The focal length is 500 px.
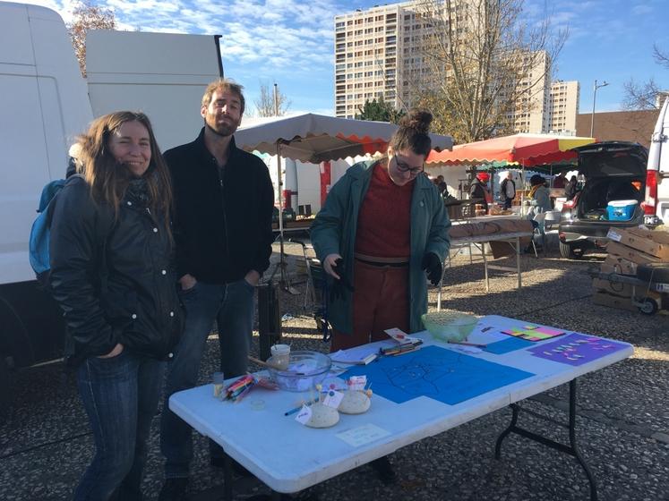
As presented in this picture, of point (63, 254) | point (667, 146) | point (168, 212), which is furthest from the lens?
point (667, 146)

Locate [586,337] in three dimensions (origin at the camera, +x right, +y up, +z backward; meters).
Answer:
(1.25, -0.43, -2.46)

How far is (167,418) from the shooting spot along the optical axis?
7.42 feet

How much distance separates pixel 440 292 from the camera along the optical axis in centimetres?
561

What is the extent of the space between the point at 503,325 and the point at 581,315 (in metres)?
3.60

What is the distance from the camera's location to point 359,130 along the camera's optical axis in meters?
6.35

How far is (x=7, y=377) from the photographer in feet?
9.98

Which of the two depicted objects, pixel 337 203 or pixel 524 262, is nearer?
pixel 337 203

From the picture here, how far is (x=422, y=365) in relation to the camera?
6.71ft

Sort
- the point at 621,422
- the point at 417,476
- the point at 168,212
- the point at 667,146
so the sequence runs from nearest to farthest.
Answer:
the point at 168,212 < the point at 417,476 < the point at 621,422 < the point at 667,146

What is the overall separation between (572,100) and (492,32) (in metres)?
73.2

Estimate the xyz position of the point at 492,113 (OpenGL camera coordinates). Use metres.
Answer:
(5.64, 4.92, -17.72)

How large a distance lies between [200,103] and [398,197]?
213 cm

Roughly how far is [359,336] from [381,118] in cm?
2549

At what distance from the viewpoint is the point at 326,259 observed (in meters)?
2.45

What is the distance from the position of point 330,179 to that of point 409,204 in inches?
618

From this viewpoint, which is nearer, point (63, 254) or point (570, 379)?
point (63, 254)

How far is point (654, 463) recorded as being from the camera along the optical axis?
2707mm

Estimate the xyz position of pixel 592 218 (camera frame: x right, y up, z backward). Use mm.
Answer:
(4579, 564, -8789)

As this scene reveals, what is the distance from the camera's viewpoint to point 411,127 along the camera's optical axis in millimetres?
2400

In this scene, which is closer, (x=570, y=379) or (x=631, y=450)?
(x=570, y=379)

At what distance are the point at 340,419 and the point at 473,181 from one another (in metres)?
15.6

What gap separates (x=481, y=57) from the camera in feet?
53.5
